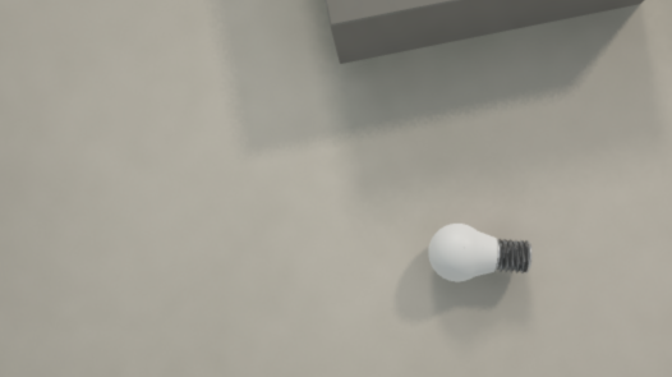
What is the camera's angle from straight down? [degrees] 8
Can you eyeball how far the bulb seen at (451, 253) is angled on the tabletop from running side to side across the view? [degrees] 4
